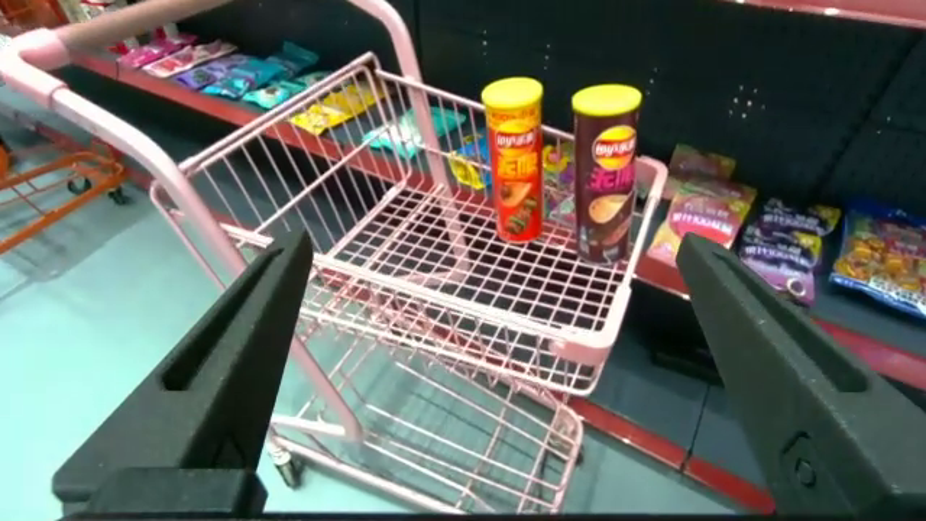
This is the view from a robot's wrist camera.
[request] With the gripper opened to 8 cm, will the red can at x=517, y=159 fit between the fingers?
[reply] yes
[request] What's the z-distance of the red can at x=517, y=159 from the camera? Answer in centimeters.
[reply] 57.0 cm from the camera.
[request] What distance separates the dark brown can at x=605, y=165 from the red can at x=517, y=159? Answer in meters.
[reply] approx 0.109 m
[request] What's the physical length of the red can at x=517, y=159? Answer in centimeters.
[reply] 21.0 cm, roughly.
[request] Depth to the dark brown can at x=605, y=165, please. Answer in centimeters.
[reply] It's roughly 50.9 cm from the lens.
